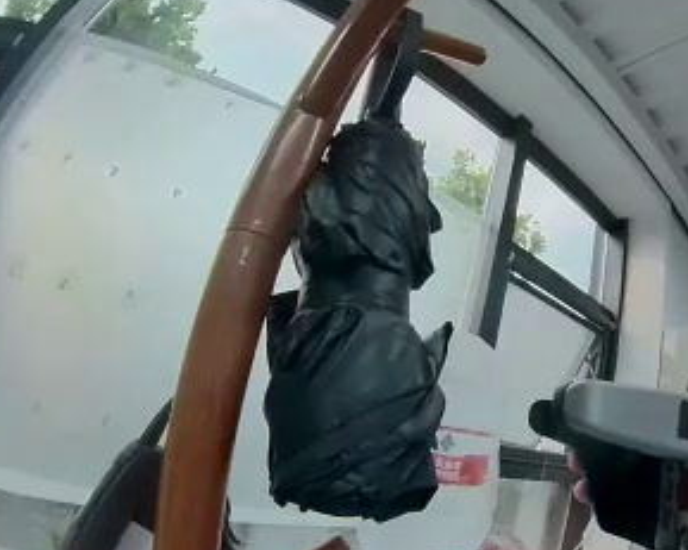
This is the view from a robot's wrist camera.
Operator: Which one is more distant from the lens: pixel (217, 125) or pixel (432, 139)?
Robot: pixel (432, 139)
Operator: Give me the range from the camera to pixel (589, 227). [m] Roughly is fine. Digits only.
Robot: 1.76
Operator: How far into the scene is pixel (670, 198), counting from the camera? [m] Roughly is fine. Digits only.
Robot: 1.54
Operator: What's the camera depth reading for pixel (241, 144)? [m] Roughly is fine. Digits only.
Robot: 1.17
Operator: Now determine: pixel (272, 172) or pixel (591, 546), which is farther from the camera?
Robot: pixel (591, 546)
